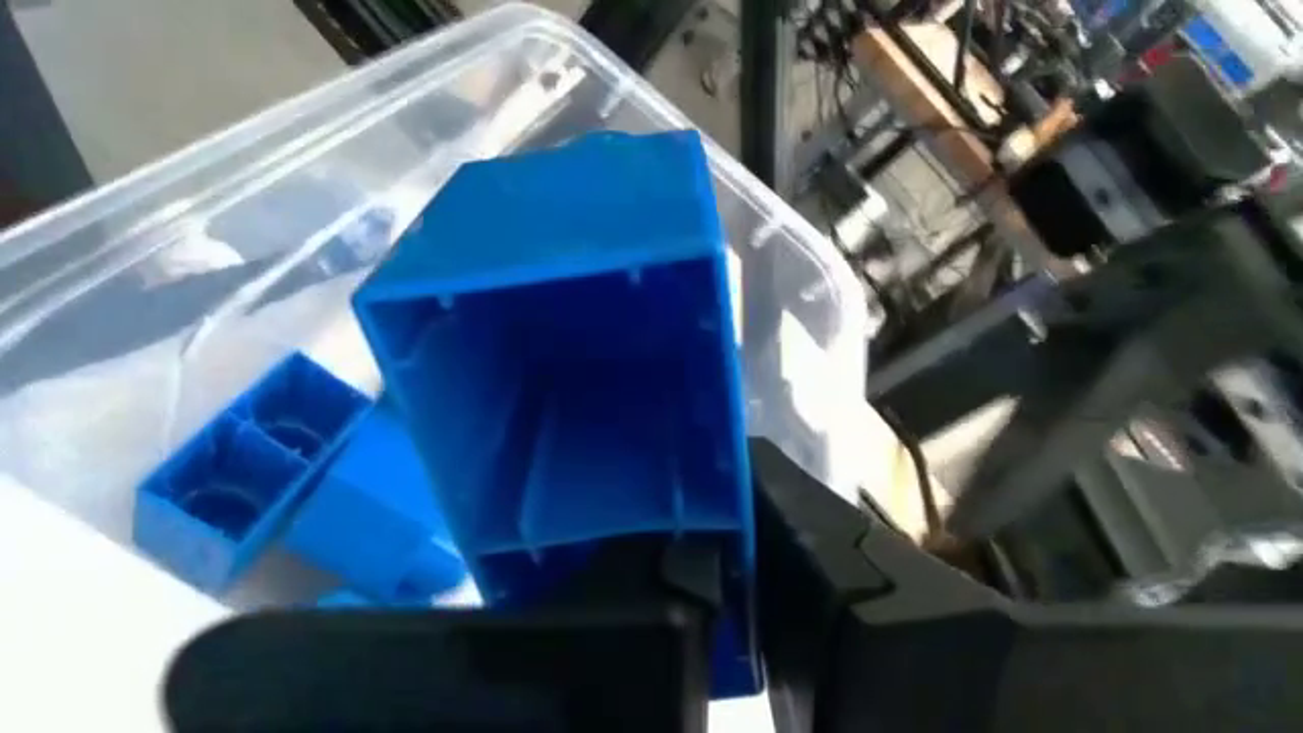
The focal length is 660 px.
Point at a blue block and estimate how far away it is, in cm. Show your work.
Location: (218, 497)
Edge pixels: (198, 432), (296, 504)
Span in pixels = sqrt((296 - 198)^2 + (504 - 432)^2) = 122 px
Real span ≈ 3.5 cm
Depth = focal length * real span / span in pixels = 660 * 3.5 / 122 = 18.9 cm
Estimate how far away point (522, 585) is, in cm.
8.7
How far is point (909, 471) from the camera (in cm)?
50.8
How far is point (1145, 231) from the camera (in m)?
0.165
